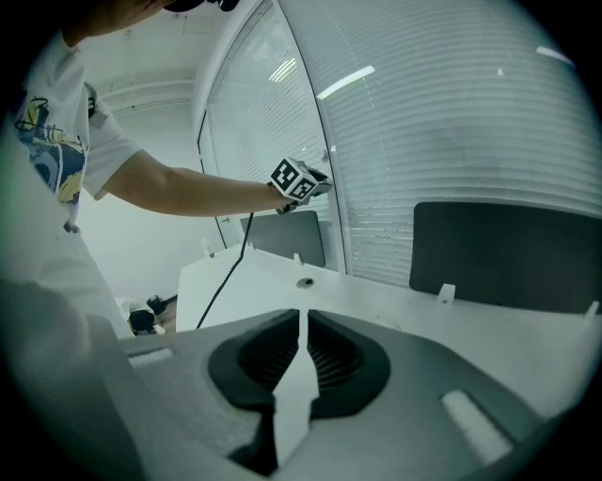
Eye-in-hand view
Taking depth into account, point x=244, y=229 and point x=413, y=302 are 109.2 centimeters apart.
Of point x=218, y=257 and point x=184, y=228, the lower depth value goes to point x=218, y=257.
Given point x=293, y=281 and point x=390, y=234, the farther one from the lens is point x=293, y=281.
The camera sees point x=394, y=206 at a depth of 32.0 centimeters.
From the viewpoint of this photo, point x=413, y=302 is 29.2 centimeters away.
